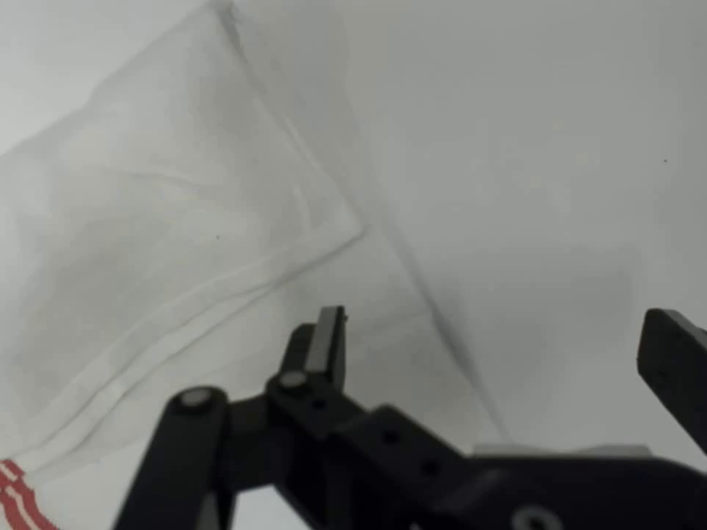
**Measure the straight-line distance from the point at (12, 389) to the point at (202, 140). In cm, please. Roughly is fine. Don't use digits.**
seventeen centimetres

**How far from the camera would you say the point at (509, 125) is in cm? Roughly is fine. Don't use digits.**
twenty-one centimetres

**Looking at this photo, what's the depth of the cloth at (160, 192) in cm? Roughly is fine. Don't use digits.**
twenty-four centimetres

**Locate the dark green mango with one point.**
can't see any dark green mango

